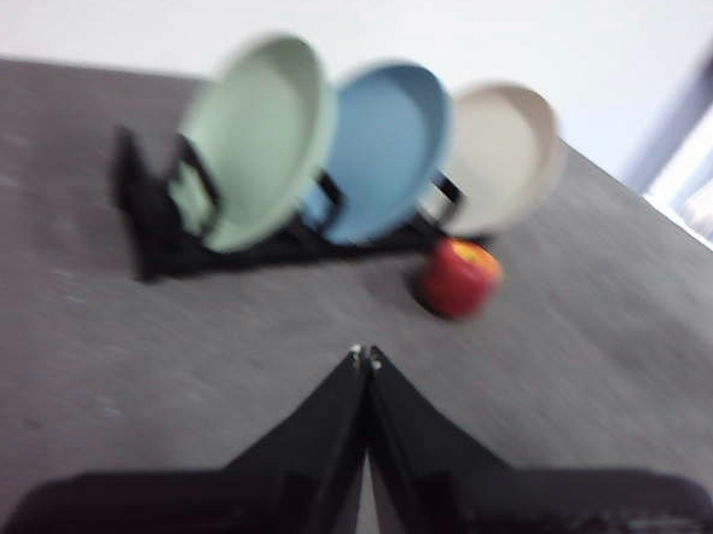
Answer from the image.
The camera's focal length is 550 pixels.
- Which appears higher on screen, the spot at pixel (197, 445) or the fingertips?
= the fingertips
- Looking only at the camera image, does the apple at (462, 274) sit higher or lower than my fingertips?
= higher
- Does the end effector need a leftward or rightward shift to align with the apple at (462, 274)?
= right
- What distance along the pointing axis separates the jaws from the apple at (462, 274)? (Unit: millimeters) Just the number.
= 356
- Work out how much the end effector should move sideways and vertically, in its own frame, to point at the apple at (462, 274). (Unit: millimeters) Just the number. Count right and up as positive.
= 90, -124
